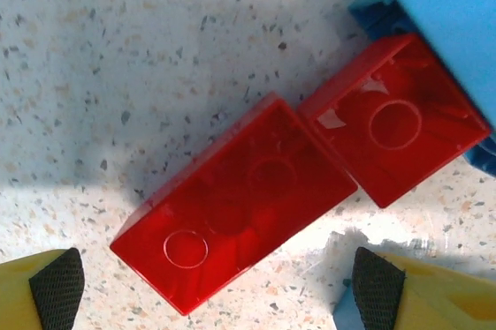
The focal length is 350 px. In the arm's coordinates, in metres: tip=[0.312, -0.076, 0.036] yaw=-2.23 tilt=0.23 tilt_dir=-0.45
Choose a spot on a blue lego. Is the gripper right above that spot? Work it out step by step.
Blue lego: pixel (452, 3)
Going straight down, the gripper lands at: (218, 259)
Offset right in the picture ≈ 0.048 m
Offset up in the picture ≈ 0.066 m
Picture right, in the arm's axes = (cos(yaw), sin(yaw)) = (cos(-2.23), sin(-2.23)) = (-0.612, -0.790)
Picture up, in the arm's axes = (-sin(yaw), cos(yaw)) = (0.790, -0.612)
Move = offset right * picture right + offset up * picture up = 0.048 * (-0.612, -0.790) + 0.066 * (0.790, -0.612) = (0.023, -0.078) m
Goal = tip + move = (0.312, -0.076) + (0.023, -0.078) = (0.335, -0.154) m
Distance to move = sqrt(0.023^2 + (-0.078)^2) = 0.081 m
Lined up (within 0.02 m)? 0.081 >= 0.02, so no
